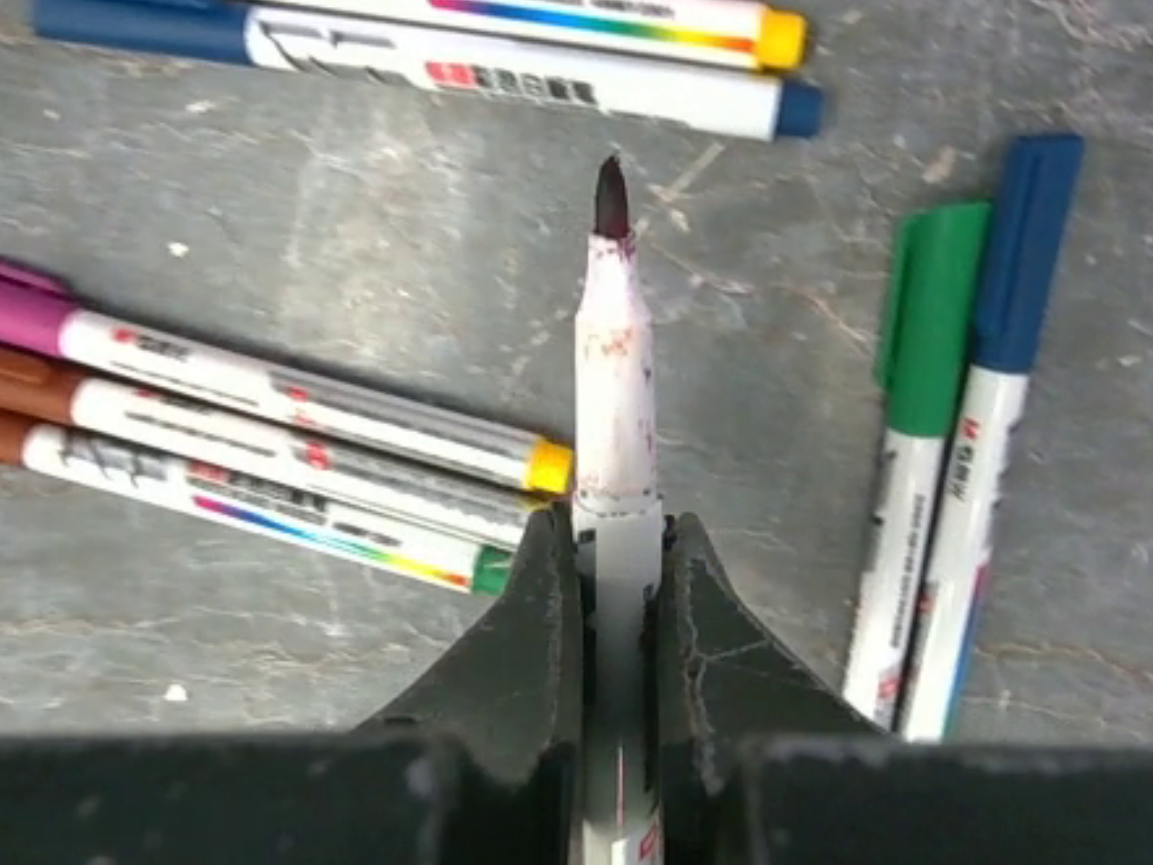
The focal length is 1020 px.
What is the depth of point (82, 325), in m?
0.19
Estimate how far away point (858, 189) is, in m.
0.18
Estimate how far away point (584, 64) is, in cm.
17.2
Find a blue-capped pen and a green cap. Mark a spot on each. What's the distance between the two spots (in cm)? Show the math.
Blue-capped pen: at (1044, 165), depth ≈ 16.9 cm
Green cap: at (939, 244), depth ≈ 17.5 cm
Gap in the image plane ≈ 2.0 cm
Depth gap = 17.5 - 16.9 = 0.6 cm
Total distance = √(gap in the image plane² + depth gap²) = √(2.0² + 0.6²) = 2.1 cm
